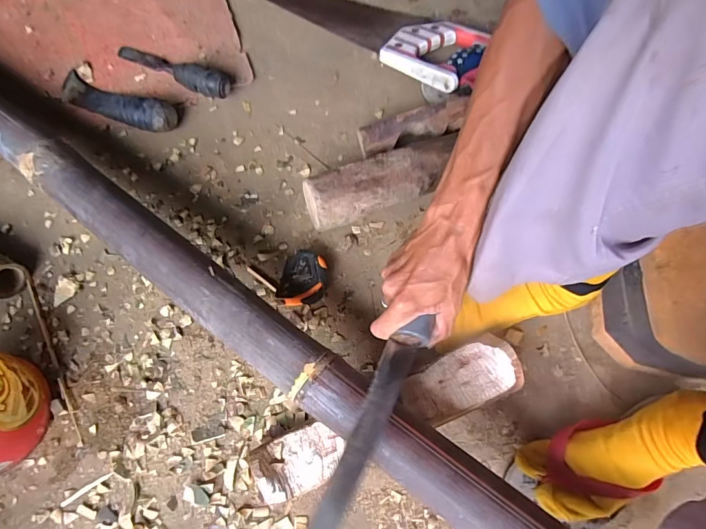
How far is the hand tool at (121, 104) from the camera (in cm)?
61.9
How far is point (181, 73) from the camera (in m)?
0.613
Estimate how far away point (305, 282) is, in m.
0.520
